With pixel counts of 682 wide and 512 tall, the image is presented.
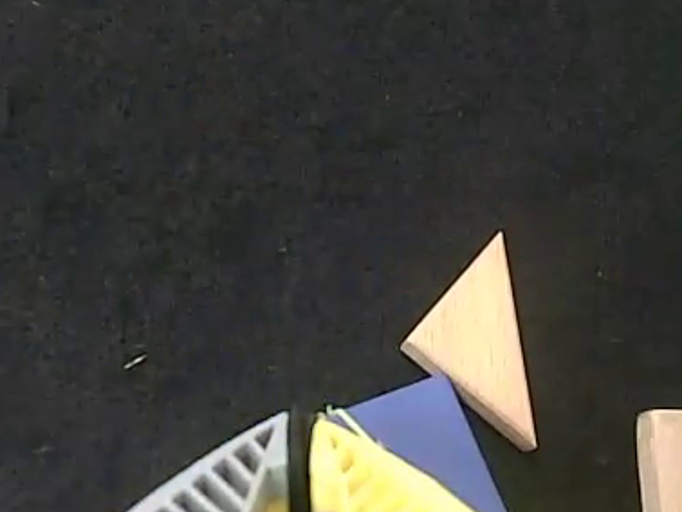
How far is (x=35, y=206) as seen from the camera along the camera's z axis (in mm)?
182

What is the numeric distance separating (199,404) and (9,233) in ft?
0.183

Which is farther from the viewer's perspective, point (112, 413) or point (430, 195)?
point (430, 195)

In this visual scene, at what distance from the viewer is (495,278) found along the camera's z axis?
180 mm

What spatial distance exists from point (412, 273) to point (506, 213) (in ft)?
0.093

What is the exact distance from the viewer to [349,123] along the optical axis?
20.0 centimetres

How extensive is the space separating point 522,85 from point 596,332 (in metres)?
0.066

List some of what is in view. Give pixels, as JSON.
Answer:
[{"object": "navy triangle", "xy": [419, 451]}]

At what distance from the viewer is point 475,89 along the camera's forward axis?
20.8 cm

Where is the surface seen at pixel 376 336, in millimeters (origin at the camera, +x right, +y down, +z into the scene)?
(8, 18, 179)

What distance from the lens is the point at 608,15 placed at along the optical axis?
223 millimetres

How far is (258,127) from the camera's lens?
0.197m

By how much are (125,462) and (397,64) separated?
116 millimetres

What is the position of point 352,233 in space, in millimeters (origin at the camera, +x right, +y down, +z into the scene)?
(3, -5, 188)

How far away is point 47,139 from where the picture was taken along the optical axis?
0.618 ft

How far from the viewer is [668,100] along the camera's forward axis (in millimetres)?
214

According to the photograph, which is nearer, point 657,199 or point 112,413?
point 112,413
